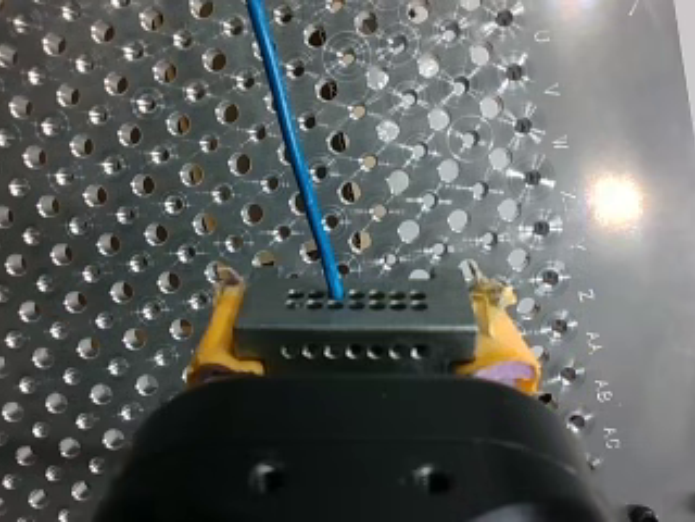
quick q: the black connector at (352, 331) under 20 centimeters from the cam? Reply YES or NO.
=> YES
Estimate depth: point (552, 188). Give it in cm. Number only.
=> 27
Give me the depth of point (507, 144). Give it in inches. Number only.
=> 10
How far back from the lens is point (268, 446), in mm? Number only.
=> 76
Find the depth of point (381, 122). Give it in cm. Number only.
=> 27
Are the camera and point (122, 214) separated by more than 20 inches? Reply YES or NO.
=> NO
